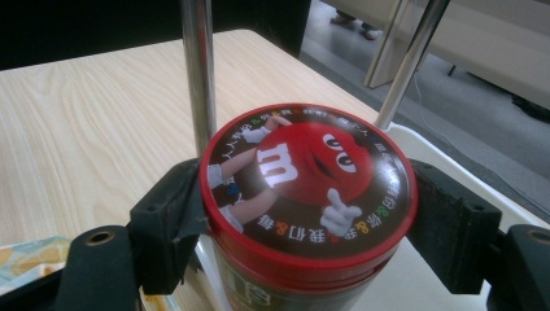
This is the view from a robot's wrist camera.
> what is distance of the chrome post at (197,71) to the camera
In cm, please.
Estimated at 11.9 cm.
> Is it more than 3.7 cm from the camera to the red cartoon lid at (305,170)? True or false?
True.
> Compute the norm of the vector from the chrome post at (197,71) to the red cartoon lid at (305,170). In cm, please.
Roughly 6.9 cm in a straight line.
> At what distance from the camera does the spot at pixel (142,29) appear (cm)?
Its depth is about 71.9 cm.
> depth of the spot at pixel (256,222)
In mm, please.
Close to 69 mm.
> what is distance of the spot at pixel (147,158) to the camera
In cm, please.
About 28.9 cm from the camera.
